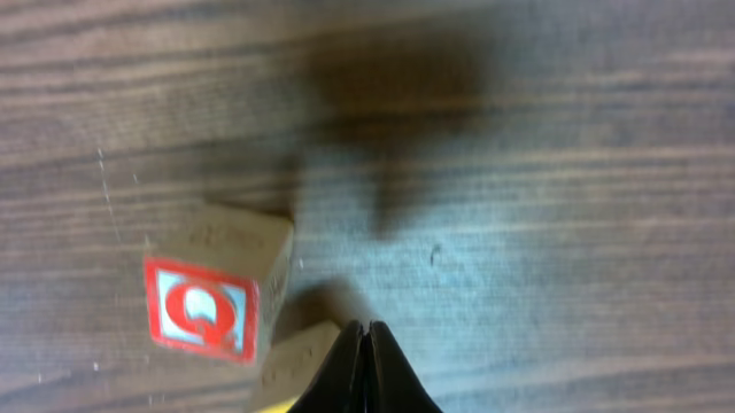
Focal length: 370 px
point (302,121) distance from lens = 4 in
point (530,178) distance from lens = 4 in
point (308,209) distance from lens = 4 in
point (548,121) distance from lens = 4 in
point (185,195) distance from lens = 5 in
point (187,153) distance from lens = 4 in
